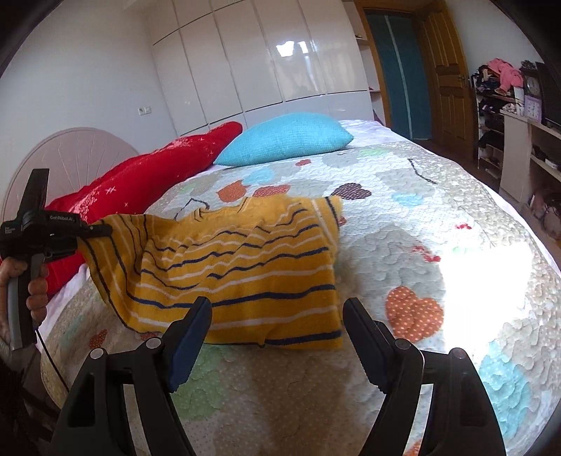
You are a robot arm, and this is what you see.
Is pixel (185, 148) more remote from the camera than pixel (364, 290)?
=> Yes
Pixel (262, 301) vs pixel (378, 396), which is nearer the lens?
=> Pixel (378, 396)
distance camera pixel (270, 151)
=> About 24.3 inches
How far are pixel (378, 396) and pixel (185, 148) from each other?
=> About 39.6 inches
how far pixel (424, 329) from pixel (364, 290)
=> About 2.9 inches
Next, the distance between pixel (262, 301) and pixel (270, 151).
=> About 21.7 inches
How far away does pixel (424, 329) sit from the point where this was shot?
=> About 5.6 inches
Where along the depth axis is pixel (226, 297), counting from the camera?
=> About 7.3 inches
